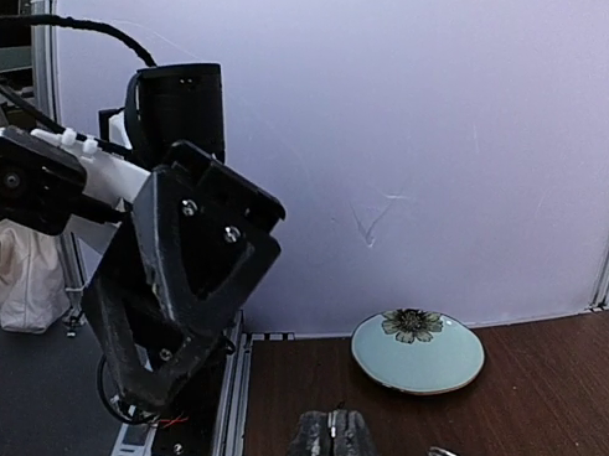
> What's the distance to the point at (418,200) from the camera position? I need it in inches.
25.5 inches
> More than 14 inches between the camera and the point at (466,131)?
yes
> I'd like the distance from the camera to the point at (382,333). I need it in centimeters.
63.8 centimeters
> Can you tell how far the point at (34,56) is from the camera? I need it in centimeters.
51.1 centimeters
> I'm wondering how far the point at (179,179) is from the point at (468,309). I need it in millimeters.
683 millimeters
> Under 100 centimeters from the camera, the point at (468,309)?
yes
